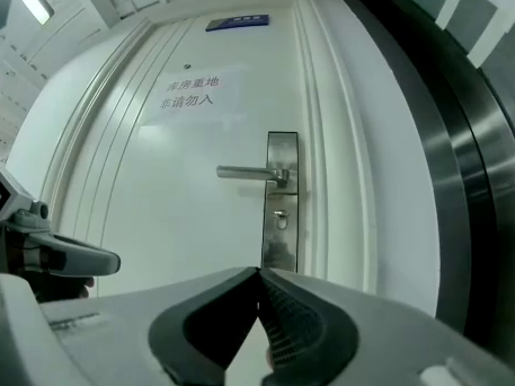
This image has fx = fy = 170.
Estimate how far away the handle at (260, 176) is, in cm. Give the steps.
Real size ≈ 12.7 cm
Edges: (217, 174), (288, 178)
Size in pixels = √((288 − 217)² + (178 − 174)²) = 71 px
Distance = focal length × real size / size in pixels = 170 × 12.7 / 71 = 30.4 cm
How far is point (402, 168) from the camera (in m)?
0.300
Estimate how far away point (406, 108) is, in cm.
34.7
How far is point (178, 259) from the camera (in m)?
0.325
